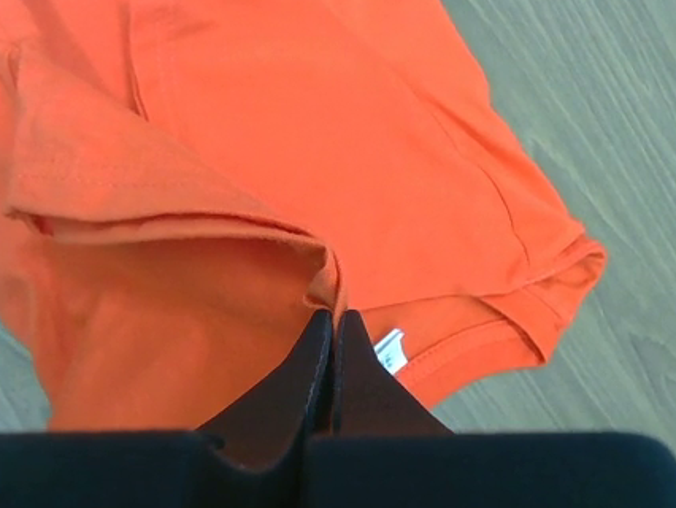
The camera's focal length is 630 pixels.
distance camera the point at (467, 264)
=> 33.2 centimetres
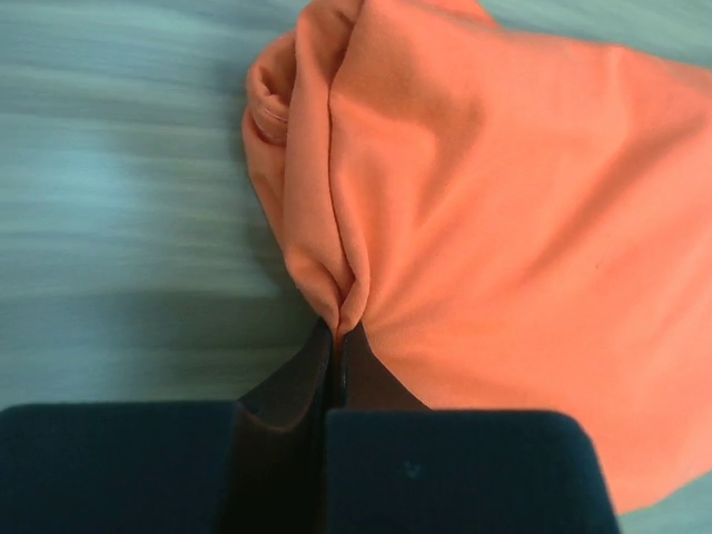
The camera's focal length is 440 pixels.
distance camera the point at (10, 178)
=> 11.3 centimetres
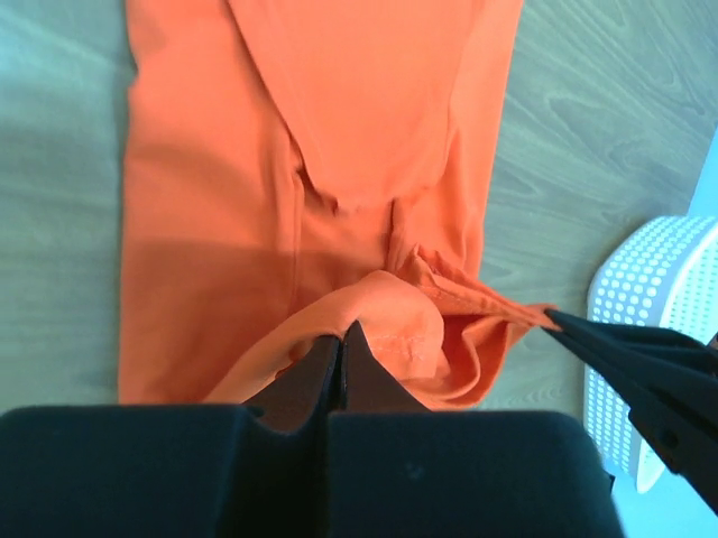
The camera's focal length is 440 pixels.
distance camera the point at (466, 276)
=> 24.9 centimetres
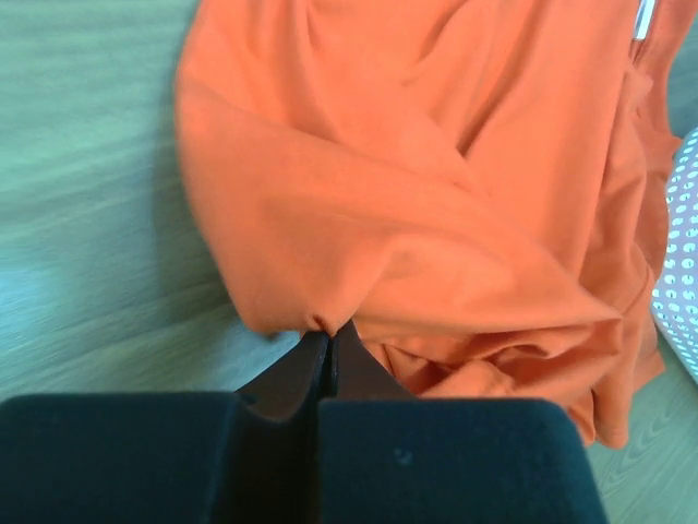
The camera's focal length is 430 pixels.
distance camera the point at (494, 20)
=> 25.0 centimetres
